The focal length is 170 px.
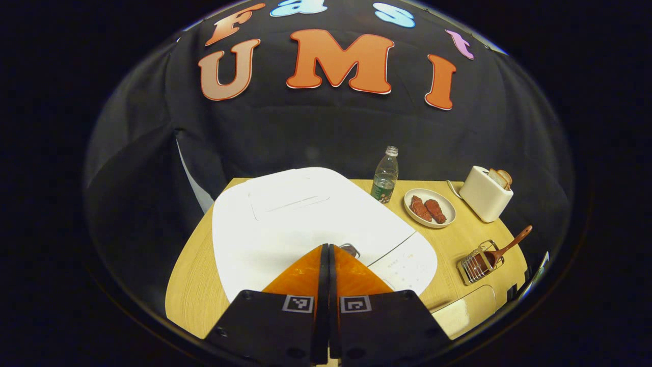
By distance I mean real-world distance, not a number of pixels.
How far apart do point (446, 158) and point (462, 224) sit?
13.47 inches

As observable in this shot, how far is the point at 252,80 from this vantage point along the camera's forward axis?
40.4 cm

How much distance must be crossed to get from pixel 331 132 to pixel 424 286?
0.521 metres

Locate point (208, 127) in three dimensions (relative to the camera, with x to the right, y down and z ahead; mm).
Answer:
(-541, -300, 559)

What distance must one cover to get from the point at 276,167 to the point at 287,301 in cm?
60.8

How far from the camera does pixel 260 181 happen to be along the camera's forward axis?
0.831 ft

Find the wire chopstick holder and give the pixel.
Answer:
[476,265]

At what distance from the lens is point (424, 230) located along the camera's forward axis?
0.378 m

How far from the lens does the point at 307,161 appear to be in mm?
595

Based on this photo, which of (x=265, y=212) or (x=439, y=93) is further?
(x=439, y=93)

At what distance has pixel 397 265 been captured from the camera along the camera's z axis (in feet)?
0.431

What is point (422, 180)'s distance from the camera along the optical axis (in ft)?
2.086

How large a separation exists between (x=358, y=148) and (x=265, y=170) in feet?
1.271

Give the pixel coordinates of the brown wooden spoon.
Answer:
(496,255)

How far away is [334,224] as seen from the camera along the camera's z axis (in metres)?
0.199

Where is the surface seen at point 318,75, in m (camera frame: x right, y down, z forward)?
(-0.023, -0.383, 0.391)

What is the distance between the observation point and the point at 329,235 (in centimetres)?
18.7

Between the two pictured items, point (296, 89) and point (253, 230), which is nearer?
point (253, 230)

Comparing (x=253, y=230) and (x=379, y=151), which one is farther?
(x=379, y=151)

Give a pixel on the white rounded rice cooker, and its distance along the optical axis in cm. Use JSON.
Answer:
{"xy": [295, 219], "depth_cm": 20.8}
